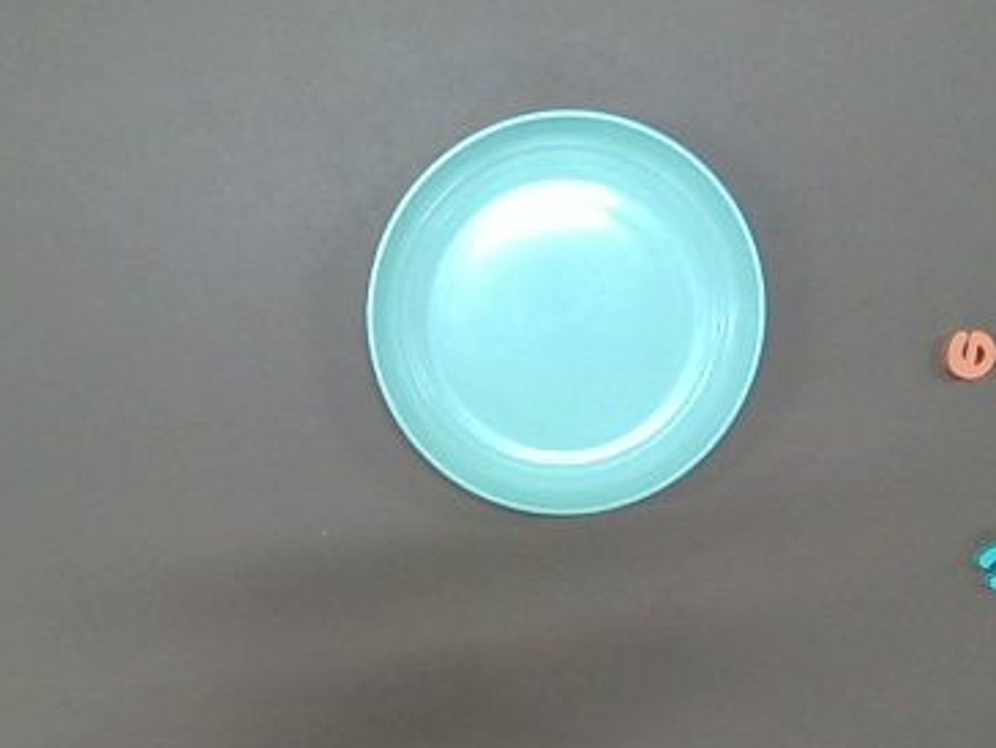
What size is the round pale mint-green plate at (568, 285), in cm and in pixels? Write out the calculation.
Physical size ~ 19.8 cm
Opposite edges: (567, 113), (567, 514)
Size in pixels = 514 - 113 = 401 px
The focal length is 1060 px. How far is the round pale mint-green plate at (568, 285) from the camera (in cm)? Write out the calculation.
Depth = focal length * physical size / size in pixels = 1060 * 19.8 / 401 = 52.3 cm
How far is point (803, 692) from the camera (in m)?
0.59
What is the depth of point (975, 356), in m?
0.55
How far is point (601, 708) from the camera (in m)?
0.59
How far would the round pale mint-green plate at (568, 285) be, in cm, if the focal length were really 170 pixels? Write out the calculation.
Depth = focal length * physical size / size in pixels = 170 * 19.8 / 401 = 8.4 cm
